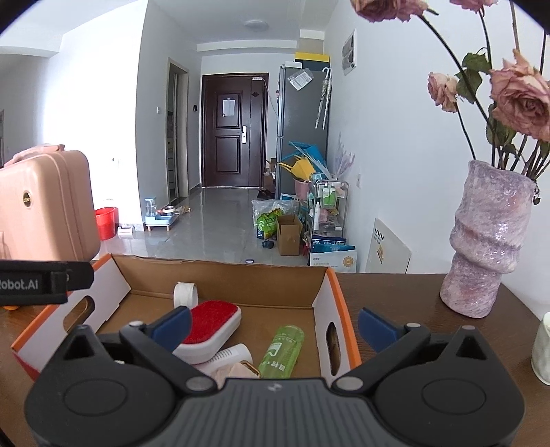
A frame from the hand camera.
What depth does the camera see the red lint brush at [213, 319] at? -> 25.8cm
Which is nearer in depth, the pink vase at [487, 241] or point [315, 222]? -> the pink vase at [487, 241]
Is the green bottle at [283, 347] nearer the camera than the white tape roll at [185, 293] is? True or false? -> true
Is the white tube at [230, 354] farther from the camera than the open cardboard box at [323, 300], or is it the other way around? -> the open cardboard box
